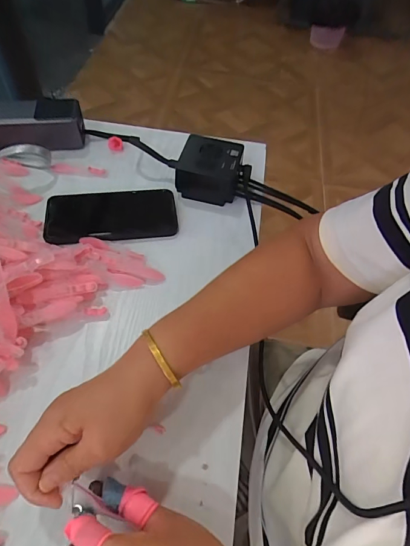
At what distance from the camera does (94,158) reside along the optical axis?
519 millimetres

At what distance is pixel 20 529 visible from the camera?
0.280m

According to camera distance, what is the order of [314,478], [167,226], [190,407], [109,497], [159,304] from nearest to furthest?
[109,497] → [314,478] → [190,407] → [159,304] → [167,226]

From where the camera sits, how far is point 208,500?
0.971 feet

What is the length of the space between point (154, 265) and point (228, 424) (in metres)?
0.192

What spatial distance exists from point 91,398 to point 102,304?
0.147m

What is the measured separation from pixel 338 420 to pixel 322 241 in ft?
0.483

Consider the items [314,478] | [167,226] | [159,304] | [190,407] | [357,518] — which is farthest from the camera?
[167,226]

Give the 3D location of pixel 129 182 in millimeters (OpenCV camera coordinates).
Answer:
(-103, -124, 493)

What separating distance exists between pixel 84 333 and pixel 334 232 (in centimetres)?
26.3

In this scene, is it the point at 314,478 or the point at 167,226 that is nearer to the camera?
the point at 314,478

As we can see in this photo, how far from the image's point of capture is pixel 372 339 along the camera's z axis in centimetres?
26.2

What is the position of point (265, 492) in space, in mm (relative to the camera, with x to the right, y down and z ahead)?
(59, 215, 354)

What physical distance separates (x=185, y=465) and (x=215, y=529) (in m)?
0.051

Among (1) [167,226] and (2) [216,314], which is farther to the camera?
(1) [167,226]

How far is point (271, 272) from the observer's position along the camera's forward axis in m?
0.327

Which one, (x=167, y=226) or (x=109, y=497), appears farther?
(x=167, y=226)

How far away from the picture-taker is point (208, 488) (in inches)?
11.85

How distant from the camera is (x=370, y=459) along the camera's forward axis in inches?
9.41

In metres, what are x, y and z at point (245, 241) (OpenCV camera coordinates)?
(0.051, -0.040, 0.457)

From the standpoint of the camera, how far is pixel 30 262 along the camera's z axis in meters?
0.376

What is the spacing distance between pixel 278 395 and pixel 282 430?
11.3cm

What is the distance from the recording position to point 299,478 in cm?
31.4
